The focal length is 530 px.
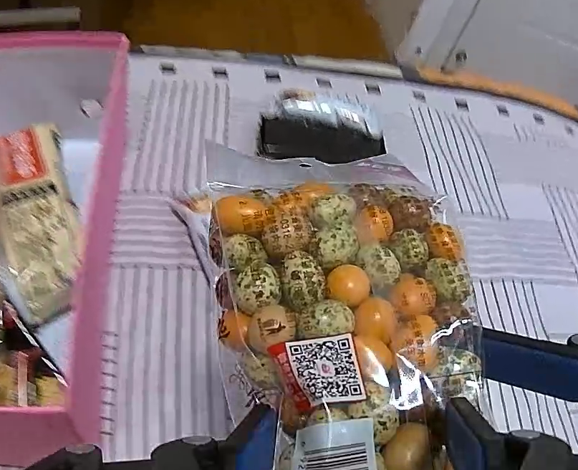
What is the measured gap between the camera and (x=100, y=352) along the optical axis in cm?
31.7

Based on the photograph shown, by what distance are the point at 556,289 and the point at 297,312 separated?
1.199ft

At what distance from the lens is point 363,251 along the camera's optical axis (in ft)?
0.570

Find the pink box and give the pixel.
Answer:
[94, 248]

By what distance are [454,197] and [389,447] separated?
38.2 cm

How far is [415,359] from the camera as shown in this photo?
15.2cm

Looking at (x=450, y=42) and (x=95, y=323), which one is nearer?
(x=95, y=323)

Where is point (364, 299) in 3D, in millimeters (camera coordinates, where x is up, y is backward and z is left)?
(-20, -165, -23)

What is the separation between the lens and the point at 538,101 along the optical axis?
0.642 metres

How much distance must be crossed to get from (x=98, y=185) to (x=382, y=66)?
430 mm

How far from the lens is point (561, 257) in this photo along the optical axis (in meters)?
0.463

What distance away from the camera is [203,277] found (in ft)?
1.252

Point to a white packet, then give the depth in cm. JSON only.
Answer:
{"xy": [36, 220], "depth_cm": 33.2}

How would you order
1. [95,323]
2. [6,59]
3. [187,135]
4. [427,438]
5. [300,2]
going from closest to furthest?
[427,438] → [95,323] → [6,59] → [187,135] → [300,2]

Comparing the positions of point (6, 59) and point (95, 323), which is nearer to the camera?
point (95, 323)

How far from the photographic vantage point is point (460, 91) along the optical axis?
0.608m

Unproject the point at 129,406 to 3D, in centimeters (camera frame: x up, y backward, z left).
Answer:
(-10.5, -31.5, 10.3)

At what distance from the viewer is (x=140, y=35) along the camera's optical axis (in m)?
1.289

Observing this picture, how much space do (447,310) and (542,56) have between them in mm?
1540
